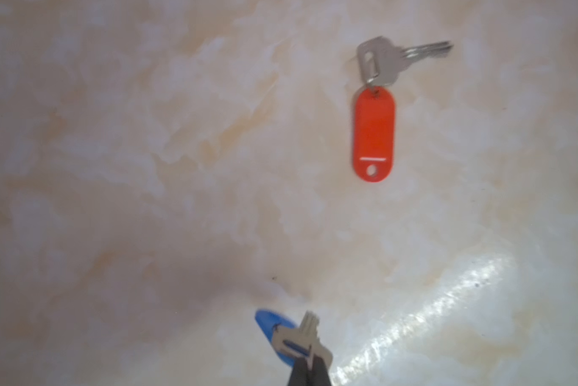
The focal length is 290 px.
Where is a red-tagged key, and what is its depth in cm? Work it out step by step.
Location: (373, 142)
Edges: (353, 133), (394, 135)
Size in the image = √((394 - 353)² + (135 - 133)²) = 41 px
Actual size ≈ 2.2 cm
Distance from the camera = focal length × actual size / size in the image = 290 × 2.2 / 41 = 15.6 cm
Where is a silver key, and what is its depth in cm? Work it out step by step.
Location: (384, 59)
Edges: (359, 66), (452, 45)
Size in the image = √((452 - 359)² + (66 - 45)²) = 95 px
Actual size ≈ 5.5 cm
Distance from the camera = focal length × actual size / size in the image = 290 × 5.5 / 95 = 16.8 cm
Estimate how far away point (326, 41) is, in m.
0.159
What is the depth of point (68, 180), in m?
0.154
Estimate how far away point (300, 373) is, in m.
0.084
